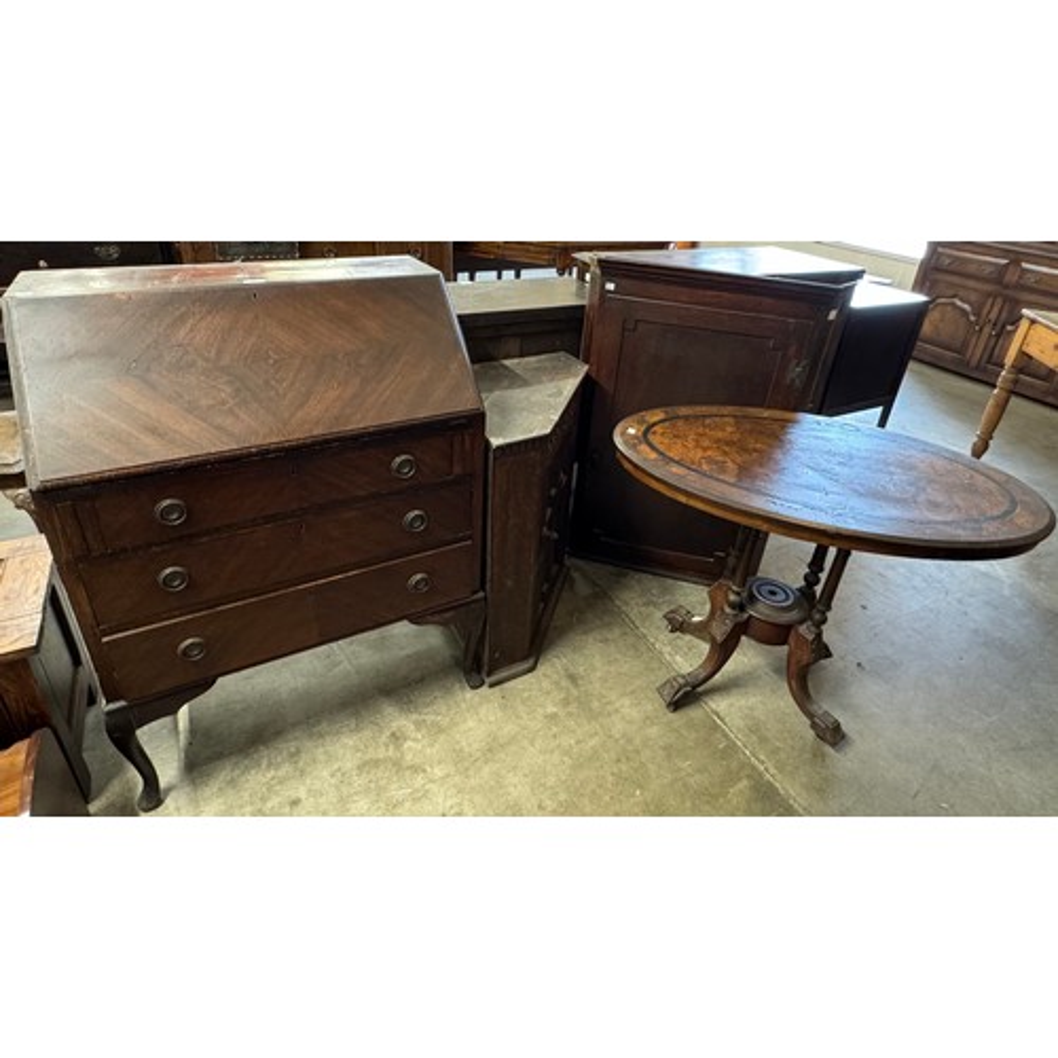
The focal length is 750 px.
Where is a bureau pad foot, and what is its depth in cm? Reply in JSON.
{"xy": [130, 739], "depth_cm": 147.3}
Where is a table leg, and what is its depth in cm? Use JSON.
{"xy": [813, 652], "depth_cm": 171.3}
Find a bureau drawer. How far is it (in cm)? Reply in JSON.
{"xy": [265, 489], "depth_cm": 135.3}
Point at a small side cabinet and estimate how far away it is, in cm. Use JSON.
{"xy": [525, 502], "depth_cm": 164.5}
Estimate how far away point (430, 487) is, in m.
1.53
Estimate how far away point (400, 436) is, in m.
1.43
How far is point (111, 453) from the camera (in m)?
1.21
